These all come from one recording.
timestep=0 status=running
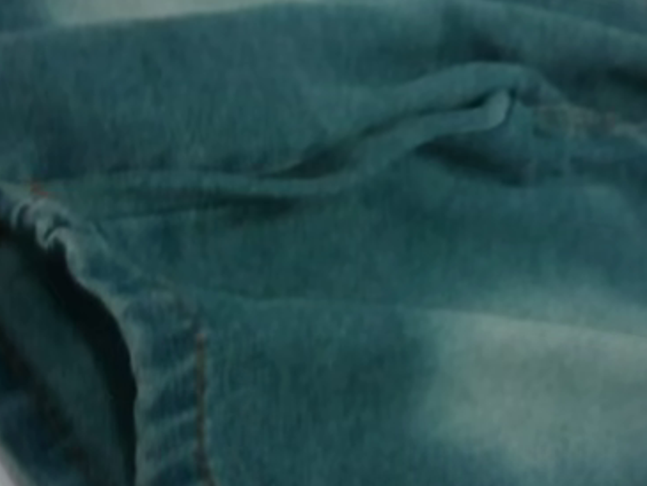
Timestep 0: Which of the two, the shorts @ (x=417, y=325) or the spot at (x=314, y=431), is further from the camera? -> Looking at the shorts @ (x=417, y=325) and the spot at (x=314, y=431), the one further back is the shorts @ (x=417, y=325).
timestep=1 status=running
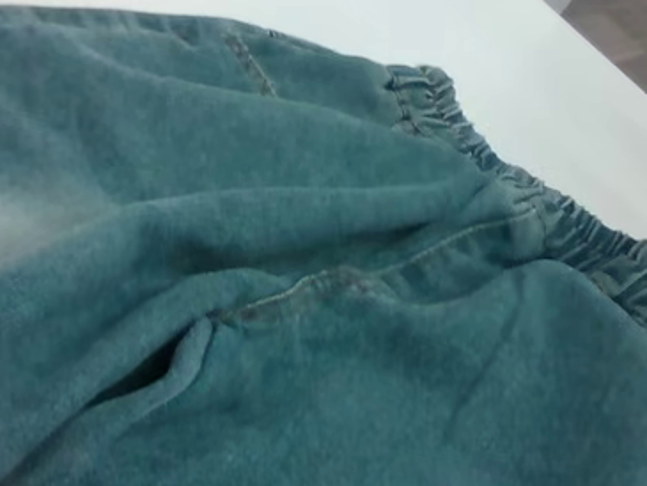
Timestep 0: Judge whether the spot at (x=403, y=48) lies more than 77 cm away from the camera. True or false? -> False.
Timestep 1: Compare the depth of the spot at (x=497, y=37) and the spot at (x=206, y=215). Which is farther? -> Between the spot at (x=497, y=37) and the spot at (x=206, y=215), the more distant from the lens is the spot at (x=497, y=37).
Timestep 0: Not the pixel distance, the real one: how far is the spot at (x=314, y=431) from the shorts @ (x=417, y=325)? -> The spot at (x=314, y=431) and the shorts @ (x=417, y=325) sit about 5.6 cm from each other.
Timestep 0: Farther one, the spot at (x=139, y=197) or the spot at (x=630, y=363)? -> Of the spot at (x=139, y=197) and the spot at (x=630, y=363), the more distant from the viewpoint is the spot at (x=630, y=363).
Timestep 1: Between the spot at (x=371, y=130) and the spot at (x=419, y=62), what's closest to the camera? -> Between the spot at (x=419, y=62) and the spot at (x=371, y=130), the nearer to the camera turns out to be the spot at (x=371, y=130).
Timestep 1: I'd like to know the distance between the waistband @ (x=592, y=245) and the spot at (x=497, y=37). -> The estimated distance from the spot at (x=497, y=37) to the waistband @ (x=592, y=245) is 26.2 cm.
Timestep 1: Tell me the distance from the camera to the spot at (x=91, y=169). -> The scene depth at the spot at (x=91, y=169) is 37.6 cm.
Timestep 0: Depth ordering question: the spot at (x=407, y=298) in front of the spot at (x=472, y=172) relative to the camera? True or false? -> True.
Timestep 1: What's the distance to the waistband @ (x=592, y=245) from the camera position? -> The depth of the waistband @ (x=592, y=245) is 51.2 cm.
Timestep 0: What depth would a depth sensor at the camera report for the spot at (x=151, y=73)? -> The spot at (x=151, y=73) lies at roughly 25.7 cm from the camera.
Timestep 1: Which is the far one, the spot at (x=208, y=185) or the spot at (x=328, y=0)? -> Comparing the spot at (x=328, y=0) and the spot at (x=208, y=185), the more distant object is the spot at (x=328, y=0).
